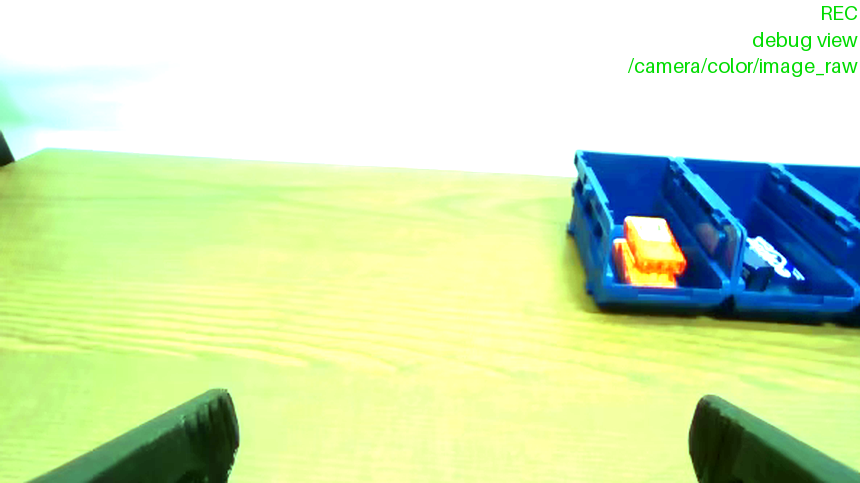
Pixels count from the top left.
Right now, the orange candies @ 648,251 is 33.5 centimetres from the gripper tips.
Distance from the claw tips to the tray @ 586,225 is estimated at 35.1 centimetres.
